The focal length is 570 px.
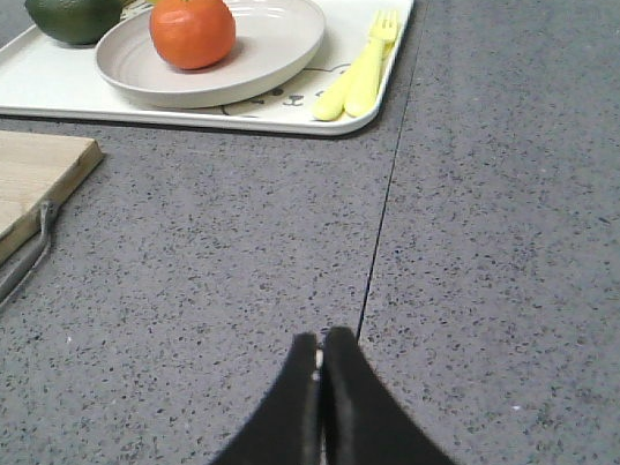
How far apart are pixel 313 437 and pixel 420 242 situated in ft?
0.847

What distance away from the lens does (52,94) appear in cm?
50.2

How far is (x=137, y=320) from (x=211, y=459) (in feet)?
0.307

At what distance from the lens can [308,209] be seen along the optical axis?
35.8 cm

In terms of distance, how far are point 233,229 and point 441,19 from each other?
324mm

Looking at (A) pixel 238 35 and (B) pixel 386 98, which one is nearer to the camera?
(B) pixel 386 98

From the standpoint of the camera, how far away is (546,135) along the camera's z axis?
0.388m

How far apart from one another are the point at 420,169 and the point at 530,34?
8.50 inches

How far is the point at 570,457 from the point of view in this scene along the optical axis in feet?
0.761

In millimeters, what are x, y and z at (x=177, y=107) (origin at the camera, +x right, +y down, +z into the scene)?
(-107, -101, 459)

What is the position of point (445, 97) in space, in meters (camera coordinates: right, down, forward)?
(0.105, -0.105, 0.437)

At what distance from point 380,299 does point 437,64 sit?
0.851ft

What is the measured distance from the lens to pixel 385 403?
0.278 ft

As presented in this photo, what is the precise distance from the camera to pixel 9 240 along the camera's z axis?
1.154 feet

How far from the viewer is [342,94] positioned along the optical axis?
1.436 feet

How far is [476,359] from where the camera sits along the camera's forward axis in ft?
0.881

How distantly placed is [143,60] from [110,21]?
66mm

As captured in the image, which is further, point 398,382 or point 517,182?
point 517,182

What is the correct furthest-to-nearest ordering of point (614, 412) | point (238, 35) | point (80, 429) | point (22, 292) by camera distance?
point (238, 35) → point (22, 292) → point (80, 429) → point (614, 412)

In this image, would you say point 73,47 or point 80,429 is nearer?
point 80,429

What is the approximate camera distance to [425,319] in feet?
0.946

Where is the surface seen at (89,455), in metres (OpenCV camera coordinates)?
(-0.098, 0.099, 0.259)

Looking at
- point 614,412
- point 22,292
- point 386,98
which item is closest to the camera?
point 614,412
